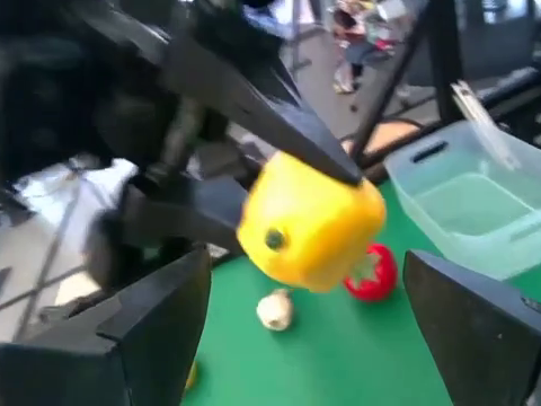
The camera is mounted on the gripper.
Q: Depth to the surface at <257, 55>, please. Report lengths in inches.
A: 5.9 inches
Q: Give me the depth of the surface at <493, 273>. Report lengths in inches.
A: 15.0 inches
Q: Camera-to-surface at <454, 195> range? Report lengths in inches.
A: 20.1 inches
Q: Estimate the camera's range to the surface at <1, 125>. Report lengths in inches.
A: 4.7 inches
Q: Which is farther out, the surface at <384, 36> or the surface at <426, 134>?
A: the surface at <384, 36>
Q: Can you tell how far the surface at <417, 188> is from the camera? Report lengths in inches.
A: 21.1 inches
